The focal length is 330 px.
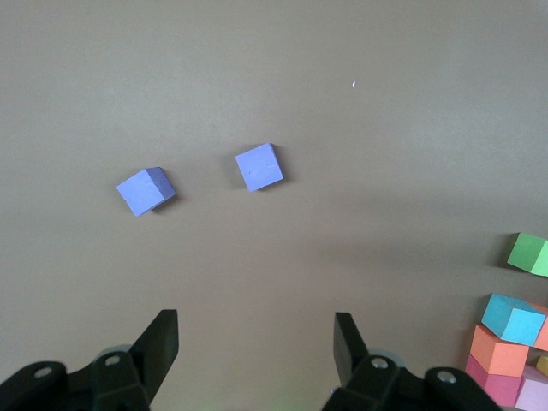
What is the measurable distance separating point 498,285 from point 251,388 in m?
0.522

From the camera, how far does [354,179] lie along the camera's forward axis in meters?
0.590

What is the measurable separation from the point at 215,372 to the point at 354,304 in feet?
1.020

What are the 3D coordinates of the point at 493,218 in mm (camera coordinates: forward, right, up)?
(596, 393, -17)

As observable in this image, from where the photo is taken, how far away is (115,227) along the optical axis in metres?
0.617

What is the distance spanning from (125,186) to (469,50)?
61.3cm

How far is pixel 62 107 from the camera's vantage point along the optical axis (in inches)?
22.79

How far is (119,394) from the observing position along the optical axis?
8.9 centimetres

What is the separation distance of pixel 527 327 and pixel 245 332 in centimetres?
50.5

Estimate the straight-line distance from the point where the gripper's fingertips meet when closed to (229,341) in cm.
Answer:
53.4

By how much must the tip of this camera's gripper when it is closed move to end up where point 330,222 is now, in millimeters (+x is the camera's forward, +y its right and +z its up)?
(440, 107, 39)

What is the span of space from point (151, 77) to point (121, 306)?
43.3cm

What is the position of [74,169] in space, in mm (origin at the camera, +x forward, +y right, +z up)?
(599, -369, 71)

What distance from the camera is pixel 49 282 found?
64.0cm

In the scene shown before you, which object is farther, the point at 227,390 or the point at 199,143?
the point at 227,390

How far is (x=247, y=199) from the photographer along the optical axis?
0.600 metres

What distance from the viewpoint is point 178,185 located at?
1.967ft

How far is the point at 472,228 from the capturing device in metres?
0.601

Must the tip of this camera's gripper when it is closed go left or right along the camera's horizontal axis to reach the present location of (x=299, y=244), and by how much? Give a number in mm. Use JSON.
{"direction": "right", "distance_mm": 52}

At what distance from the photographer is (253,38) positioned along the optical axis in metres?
0.551

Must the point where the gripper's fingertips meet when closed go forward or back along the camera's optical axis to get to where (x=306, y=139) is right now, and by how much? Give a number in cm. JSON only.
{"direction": "forward", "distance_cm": 41.5}

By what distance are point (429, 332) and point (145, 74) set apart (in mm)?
706

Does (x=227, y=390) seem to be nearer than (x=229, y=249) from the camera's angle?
No

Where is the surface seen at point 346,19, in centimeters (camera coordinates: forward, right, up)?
(54.2, 11.5, 31.3)

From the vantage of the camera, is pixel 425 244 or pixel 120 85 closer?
pixel 120 85
